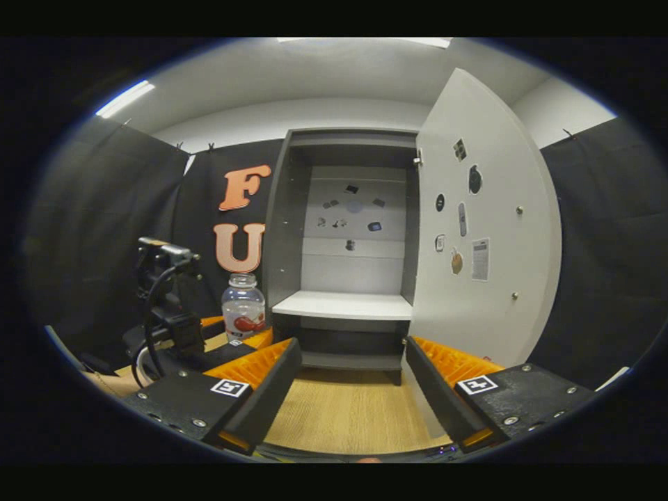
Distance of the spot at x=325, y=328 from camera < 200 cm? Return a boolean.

True

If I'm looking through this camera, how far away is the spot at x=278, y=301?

63.2 cm.

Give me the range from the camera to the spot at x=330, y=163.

81.2 cm.

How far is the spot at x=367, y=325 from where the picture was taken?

89.4 cm.

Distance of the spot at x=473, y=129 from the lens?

20.5 cm.

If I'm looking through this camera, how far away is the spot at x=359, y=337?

82.0 cm.

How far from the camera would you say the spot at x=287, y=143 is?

55.4 cm.

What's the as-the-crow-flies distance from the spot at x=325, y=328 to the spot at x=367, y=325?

18.1 cm.

